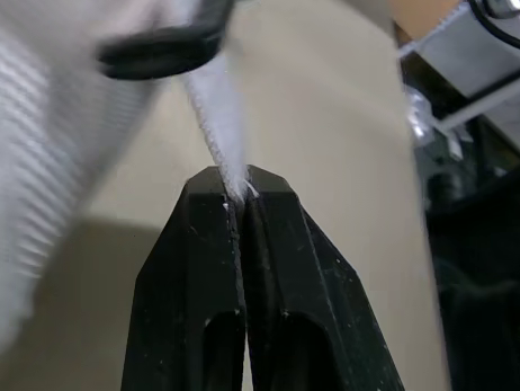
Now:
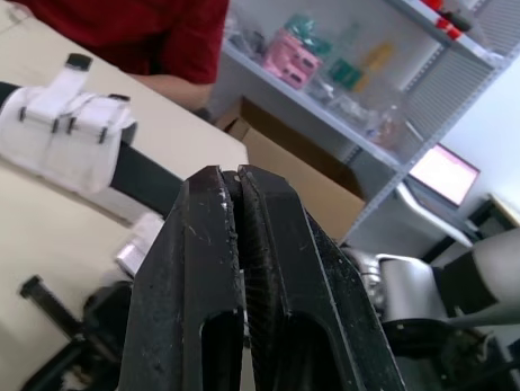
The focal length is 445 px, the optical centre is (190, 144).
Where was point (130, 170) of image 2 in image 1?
out of view
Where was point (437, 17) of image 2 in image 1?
out of view
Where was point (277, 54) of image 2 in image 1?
out of view
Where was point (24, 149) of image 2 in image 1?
out of view
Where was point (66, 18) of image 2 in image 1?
out of view
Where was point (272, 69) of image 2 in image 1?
out of view
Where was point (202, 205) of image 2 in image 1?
on the gripper
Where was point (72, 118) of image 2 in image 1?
out of view
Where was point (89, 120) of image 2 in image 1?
out of view
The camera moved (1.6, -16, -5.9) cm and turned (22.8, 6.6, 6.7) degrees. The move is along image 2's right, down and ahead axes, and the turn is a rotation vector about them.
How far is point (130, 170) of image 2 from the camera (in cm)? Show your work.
Same point in image 1: out of view, so can't triangulate
Depth by eye ≈ 43.4 cm
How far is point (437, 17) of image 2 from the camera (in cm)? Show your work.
Same point in image 1: out of view, so can't triangulate
Depth by eye ≈ 130.2 cm
